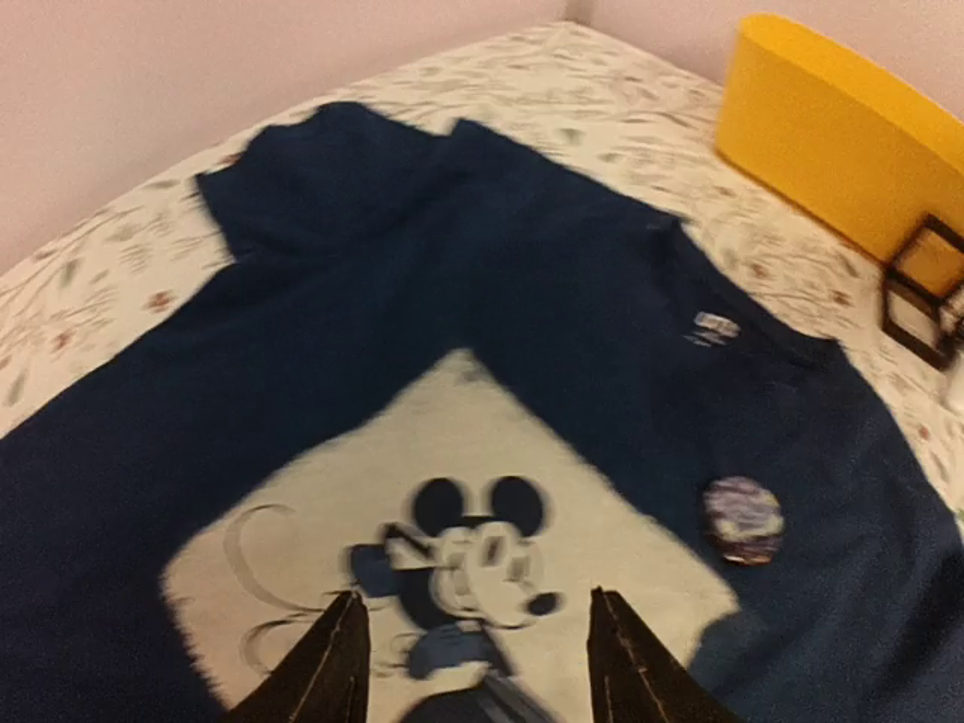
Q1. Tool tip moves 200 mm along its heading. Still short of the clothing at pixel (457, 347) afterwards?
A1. No.

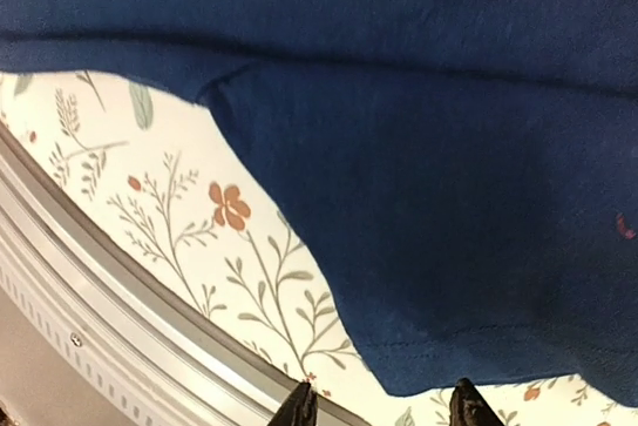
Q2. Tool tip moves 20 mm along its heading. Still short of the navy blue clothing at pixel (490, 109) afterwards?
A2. Yes.

